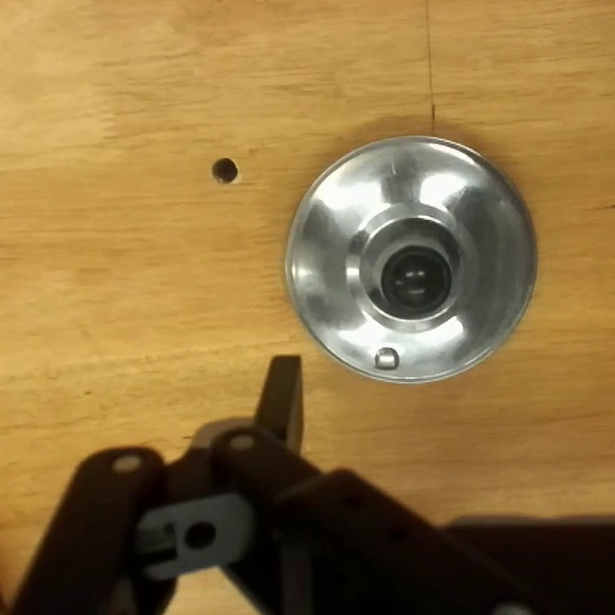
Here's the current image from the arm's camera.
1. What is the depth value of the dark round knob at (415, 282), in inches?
Looks like 8.8 inches.
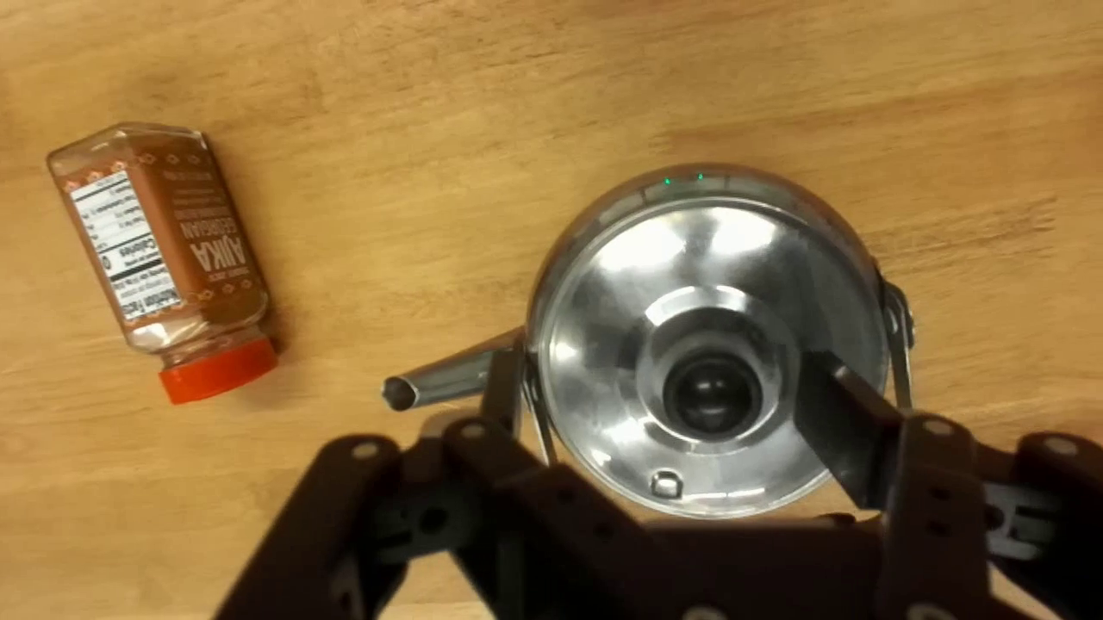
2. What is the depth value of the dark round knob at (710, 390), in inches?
Looks like 6.2 inches.
